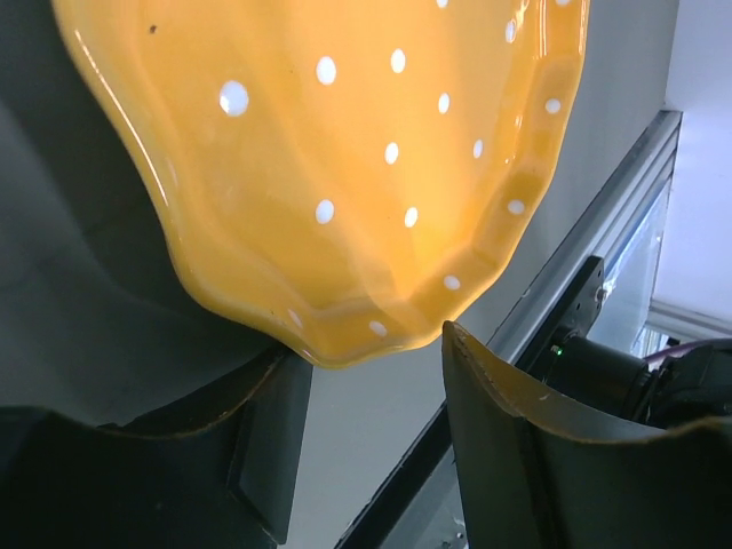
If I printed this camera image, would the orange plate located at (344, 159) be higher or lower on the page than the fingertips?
Higher.
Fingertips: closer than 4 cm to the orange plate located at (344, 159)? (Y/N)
N.
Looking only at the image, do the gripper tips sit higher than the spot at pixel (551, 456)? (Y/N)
Y.
